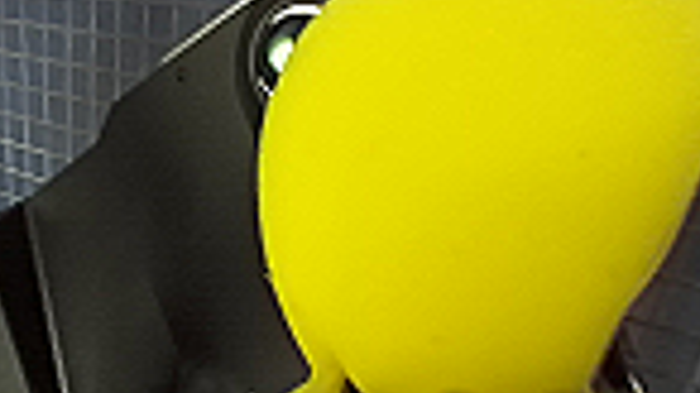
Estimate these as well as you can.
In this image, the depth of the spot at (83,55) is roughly six hundred forty-one millimetres.
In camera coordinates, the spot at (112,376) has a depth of three hundred sixty-five millimetres.
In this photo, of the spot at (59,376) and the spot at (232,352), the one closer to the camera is the spot at (232,352).
